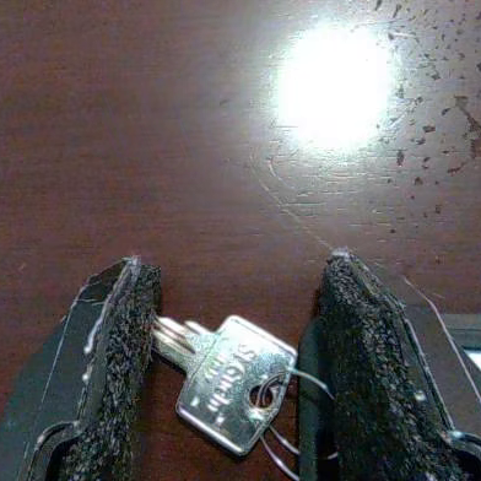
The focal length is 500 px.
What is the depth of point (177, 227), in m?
0.12
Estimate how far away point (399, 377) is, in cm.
7.0
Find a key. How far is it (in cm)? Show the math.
Position in the image: (227, 362)
Edge pixels: (182, 417), (247, 320)
Size in the image = √((247 − 182)² + (417 − 320)²) = 117 px
True size ≈ 2.5 cm
Distance = focal length × true size / size in the image = 500 × 2.5 / 117 = 10.7 cm
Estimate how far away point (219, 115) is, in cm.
12.9
